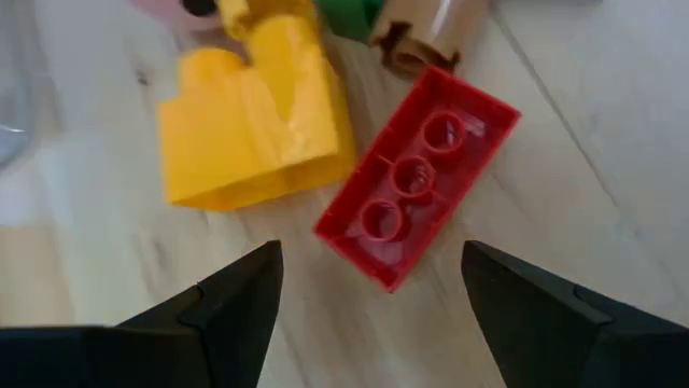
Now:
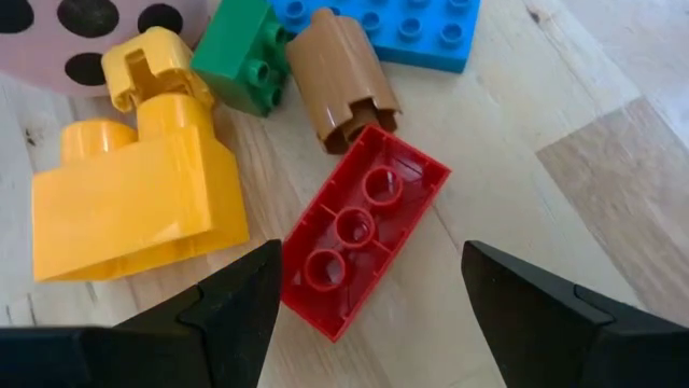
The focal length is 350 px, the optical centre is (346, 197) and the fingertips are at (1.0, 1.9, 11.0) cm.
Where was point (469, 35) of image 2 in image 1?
out of view
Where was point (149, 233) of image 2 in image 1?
[265, 158]
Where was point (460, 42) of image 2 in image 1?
out of view
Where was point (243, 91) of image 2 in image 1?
[357, 5]
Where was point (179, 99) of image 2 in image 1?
[289, 19]
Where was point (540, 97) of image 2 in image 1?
out of view
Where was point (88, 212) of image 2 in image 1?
[209, 138]
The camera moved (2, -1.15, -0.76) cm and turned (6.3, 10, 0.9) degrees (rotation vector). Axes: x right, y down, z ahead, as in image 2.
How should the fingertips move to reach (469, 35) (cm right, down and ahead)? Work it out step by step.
In image 1: out of view, so can't triangulate
Depth by eye ≈ 13.5 cm
Right of the camera = (x - centre x) * depth / focal length = (469 - 346) * 13.5 / 350 = 4.7 cm
Down from the camera = (y - centre y) * depth / focal length = (35 - 197) * 13.5 / 350 = -6.2 cm
Offset = (right, down, depth) - fingertips = (4.7, -6.2, 13.5) - (1.0, 1.9, 11.0) = (3.7, -8.1, 2.5) cm
Between the fingers? no
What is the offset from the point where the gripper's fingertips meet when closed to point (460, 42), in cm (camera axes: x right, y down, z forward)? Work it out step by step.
In image 1: out of view, so can't triangulate
Depth by eye ≈ 13.2 cm
Right of the camera = (x - centre x) * depth / focal length = (460 - 346) * 13.2 / 350 = 4.3 cm
Down from the camera = (y - centre y) * depth / focal length = (42 - 197) * 13.2 / 350 = -5.8 cm
Offset = (right, down, depth) - fingertips = (4.3, -5.8, 13.2) - (1.0, 1.9, 11.0) = (3.3, -7.7, 2.2) cm
Between the fingers? no
